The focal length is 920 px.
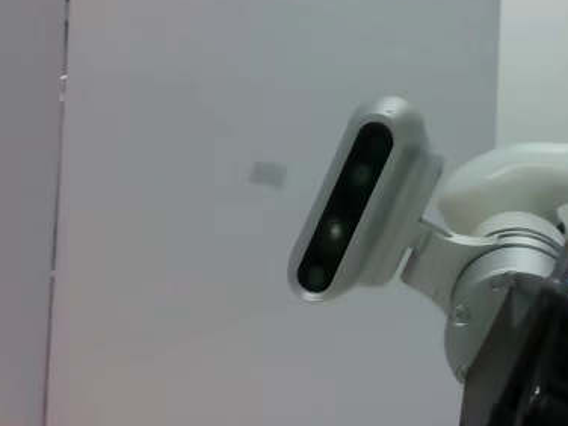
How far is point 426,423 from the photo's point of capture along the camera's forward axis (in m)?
0.819

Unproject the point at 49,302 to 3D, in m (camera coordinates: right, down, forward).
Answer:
(-0.216, 0.083, 0.881)

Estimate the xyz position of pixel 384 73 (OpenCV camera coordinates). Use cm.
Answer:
(9.0, -12.6, 81.8)

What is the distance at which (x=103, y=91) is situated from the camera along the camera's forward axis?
86.4 cm

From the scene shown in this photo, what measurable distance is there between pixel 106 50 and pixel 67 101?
61 mm

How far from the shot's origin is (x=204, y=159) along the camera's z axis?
0.850 meters

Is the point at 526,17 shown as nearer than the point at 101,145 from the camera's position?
No

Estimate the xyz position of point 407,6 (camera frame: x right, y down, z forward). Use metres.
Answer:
(0.110, -0.185, 0.812)

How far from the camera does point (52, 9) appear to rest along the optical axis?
33.41 inches

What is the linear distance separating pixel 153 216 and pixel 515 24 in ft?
5.705

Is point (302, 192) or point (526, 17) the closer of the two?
point (302, 192)

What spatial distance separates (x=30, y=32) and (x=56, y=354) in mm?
296

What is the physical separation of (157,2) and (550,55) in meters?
1.718

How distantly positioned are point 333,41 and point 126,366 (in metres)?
0.353

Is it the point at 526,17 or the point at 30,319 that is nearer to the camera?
the point at 30,319

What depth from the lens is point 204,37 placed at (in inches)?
33.29

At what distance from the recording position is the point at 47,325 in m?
0.882

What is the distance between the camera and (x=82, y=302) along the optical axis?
876mm

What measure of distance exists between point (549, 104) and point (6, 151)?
1.833 m

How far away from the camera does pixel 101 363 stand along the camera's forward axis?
0.875m

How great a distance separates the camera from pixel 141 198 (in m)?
0.862
